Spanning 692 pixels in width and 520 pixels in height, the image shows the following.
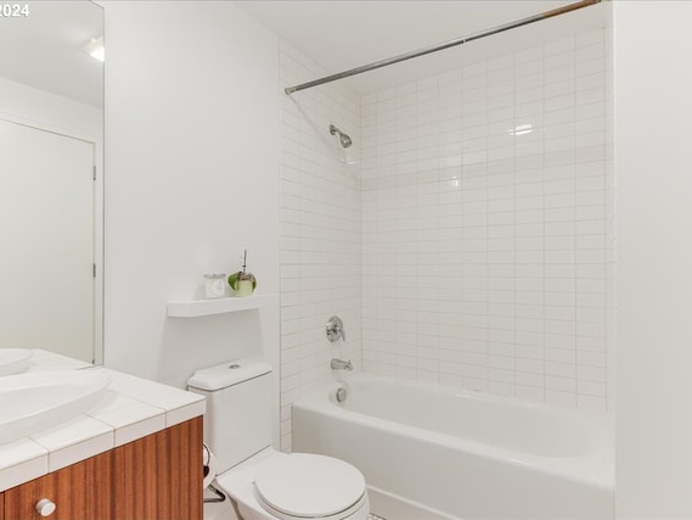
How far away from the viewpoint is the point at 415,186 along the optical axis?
2.64 metres

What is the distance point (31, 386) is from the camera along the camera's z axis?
1069mm

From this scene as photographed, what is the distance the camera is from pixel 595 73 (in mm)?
2030

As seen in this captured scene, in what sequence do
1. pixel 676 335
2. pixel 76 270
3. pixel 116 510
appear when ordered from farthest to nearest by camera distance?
pixel 76 270 > pixel 116 510 > pixel 676 335

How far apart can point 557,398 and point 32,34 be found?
2.82 metres

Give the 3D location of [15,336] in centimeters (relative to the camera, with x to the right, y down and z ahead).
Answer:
(-101, 23, 122)

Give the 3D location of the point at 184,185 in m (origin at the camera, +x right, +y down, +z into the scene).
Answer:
(-0.69, -0.32, 1.67)

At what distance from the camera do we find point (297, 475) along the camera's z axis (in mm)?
1502

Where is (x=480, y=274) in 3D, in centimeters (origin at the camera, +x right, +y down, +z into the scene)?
(85, 9, 238)

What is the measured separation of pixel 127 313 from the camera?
1.47 metres

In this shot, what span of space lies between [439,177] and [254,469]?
1.97 metres

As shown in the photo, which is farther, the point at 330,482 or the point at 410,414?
the point at 410,414

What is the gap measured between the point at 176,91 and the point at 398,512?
2.14 m

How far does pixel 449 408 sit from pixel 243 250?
1572 mm

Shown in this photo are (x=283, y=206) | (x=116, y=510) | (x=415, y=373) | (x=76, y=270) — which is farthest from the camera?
(x=415, y=373)

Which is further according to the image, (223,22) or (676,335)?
(223,22)

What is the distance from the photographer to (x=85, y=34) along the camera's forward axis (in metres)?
1.38

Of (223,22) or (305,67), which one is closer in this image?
(223,22)

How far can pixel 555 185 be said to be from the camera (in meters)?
2.15

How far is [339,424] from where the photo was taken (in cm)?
200

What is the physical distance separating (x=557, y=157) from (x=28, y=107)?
93.7 inches

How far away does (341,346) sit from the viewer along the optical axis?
2.65 meters

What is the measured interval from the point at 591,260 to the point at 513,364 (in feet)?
2.45
